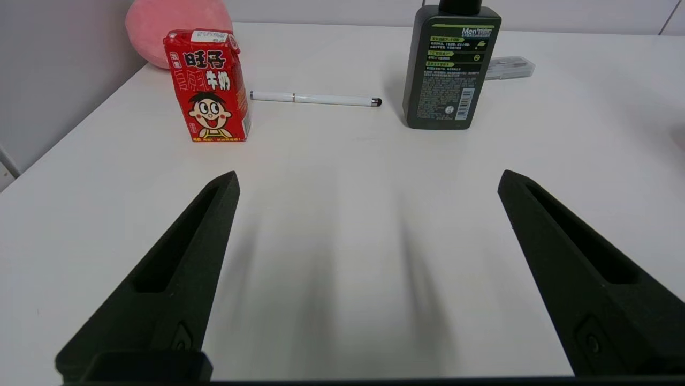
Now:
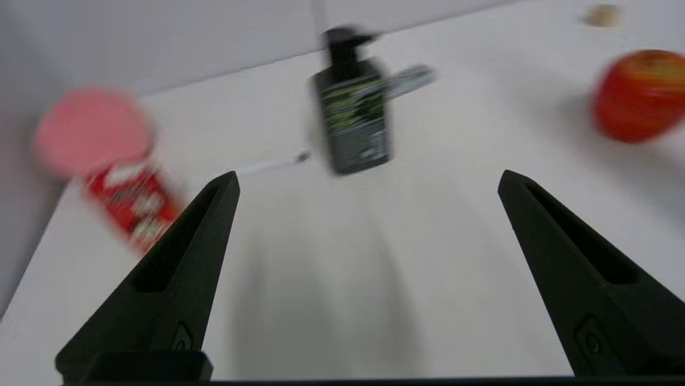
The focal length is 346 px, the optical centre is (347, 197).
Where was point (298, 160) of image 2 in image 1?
[375, 103]
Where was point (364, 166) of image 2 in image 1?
[439, 126]
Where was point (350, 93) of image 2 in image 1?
[458, 29]
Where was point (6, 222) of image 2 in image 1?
[78, 74]
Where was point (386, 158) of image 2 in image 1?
[463, 125]
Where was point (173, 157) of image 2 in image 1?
[246, 73]
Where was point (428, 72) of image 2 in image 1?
[524, 64]
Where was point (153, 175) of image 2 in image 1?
[234, 50]
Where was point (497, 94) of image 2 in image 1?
[596, 103]
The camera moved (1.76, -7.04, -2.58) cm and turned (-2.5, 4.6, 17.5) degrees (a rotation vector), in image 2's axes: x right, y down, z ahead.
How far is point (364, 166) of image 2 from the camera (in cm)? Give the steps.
Match in image 1: (439, 126)
Lens distortion: small
Without the rotation = (439, 126) rotated by (2.5, -4.6, -17.5) degrees = (384, 91)
Shift in y = 91 − 166 = -75 px
Pixels from centre = 91 − 197 = -106 px
Depth = (focal length × move down − pixels from centre × move ahead) ÷ shift = (346 × (-7.04) − (-106) × (-2.58)) ÷ (-75) = (-2435.84 − 273.48) ÷ (-75) = -2709.32 ÷ (-75) = 36.1 cm
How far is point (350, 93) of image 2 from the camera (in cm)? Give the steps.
Match in image 1: (458, 29)
Lens distortion: small
Without the rotation = (458, 29) rotated by (2.5, -4.6, -17.5) degrees = (373, -9)
Shift in y = -9 − 93 = -102 px
Pixels from centre = -9 − 197 = -206 px
Depth = (focal length × move down − pixels from centre × move ahead) ÷ shift = (346 × (-7.04) − (-206) × (-2.58)) ÷ (-102) = (-2435.84 − 531.48) ÷ (-102) = -2967.32 ÷ (-102) = 29.1 cm
